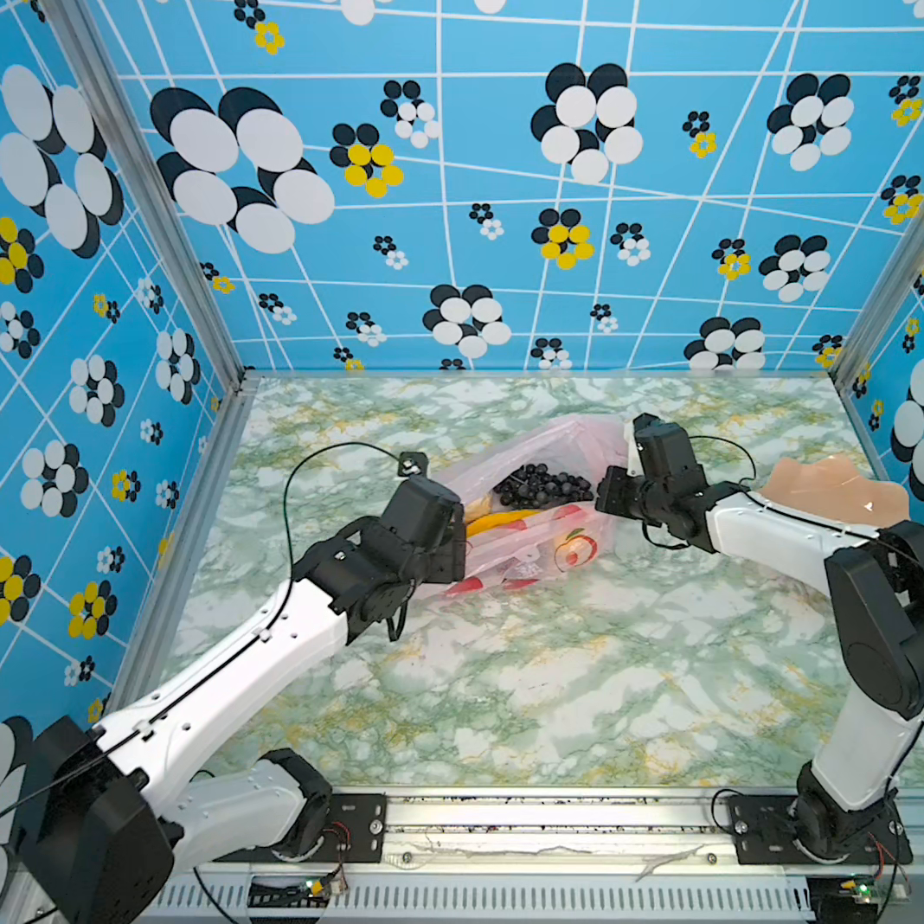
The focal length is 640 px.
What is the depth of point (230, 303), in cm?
113.2
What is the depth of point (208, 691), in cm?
45.2
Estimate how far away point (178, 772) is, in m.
0.43
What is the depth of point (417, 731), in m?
0.82
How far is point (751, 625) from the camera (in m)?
0.92
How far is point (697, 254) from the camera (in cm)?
107.3
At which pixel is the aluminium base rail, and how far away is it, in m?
(675, 856), 0.735 m
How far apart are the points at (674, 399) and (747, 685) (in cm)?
52.0
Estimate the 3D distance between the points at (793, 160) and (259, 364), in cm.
99.7
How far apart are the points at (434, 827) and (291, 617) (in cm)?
42.7
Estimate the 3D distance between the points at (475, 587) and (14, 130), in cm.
77.8
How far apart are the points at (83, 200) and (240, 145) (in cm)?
22.3
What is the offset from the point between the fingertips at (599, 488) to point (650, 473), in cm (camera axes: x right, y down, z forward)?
3.2, -3.5, -18.6
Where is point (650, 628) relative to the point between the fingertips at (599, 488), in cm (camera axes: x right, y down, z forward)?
6.2, 19.5, -6.1
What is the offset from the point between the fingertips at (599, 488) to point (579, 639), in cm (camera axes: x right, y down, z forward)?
-4.1, 20.7, -7.6
